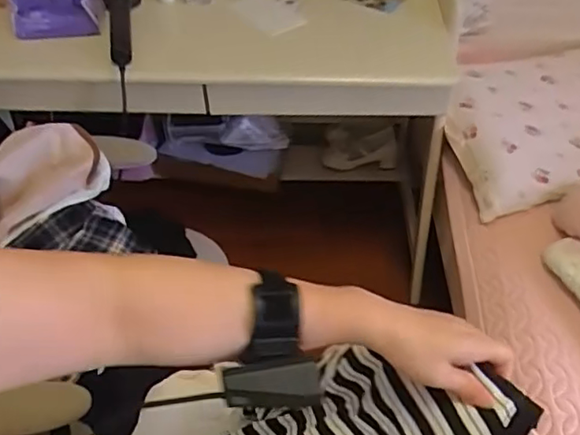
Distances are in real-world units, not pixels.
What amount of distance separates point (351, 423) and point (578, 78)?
110.0 cm

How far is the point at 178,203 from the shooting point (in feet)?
5.593

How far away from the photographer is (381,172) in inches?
66.80

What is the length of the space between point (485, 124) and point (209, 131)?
73.1 centimetres

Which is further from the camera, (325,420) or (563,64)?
(563,64)

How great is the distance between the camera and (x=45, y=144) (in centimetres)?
106.5

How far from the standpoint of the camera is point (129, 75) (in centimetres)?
106.3

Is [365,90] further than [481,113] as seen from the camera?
No

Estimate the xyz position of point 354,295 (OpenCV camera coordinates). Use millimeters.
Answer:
(49, 60, 445)

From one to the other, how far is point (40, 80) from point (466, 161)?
2.738 ft

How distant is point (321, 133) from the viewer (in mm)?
1686

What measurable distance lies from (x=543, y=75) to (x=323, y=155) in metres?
0.610

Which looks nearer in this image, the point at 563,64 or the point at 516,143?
the point at 516,143

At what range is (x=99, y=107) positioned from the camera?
113.7 centimetres

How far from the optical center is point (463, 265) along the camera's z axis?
1.145 meters

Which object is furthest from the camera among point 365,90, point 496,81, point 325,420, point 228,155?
point 228,155

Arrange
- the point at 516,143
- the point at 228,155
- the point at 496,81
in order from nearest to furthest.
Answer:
the point at 516,143 < the point at 496,81 < the point at 228,155

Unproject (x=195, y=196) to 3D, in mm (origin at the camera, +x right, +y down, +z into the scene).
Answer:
(-267, -59, 1702)

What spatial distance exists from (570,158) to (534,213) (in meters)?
0.146

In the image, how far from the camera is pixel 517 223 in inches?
44.77

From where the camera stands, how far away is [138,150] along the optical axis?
1.099 m

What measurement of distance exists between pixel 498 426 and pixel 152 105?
35.01 inches

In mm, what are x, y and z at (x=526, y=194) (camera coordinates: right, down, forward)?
(473, -47, 1143)
